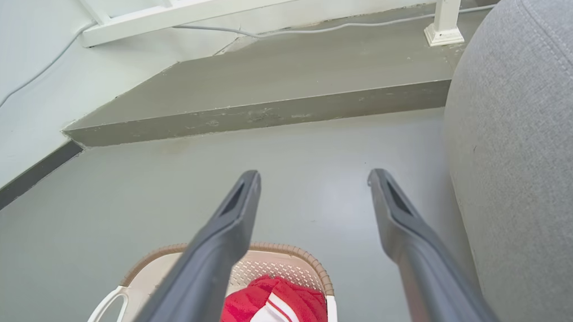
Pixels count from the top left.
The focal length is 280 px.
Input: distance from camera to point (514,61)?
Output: 8.5 in
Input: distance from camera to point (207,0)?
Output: 23.3 in
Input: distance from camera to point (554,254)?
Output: 6.3 in
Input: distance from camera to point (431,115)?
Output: 22.2 in
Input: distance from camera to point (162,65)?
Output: 33.7 in
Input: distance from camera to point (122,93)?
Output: 32.8 in
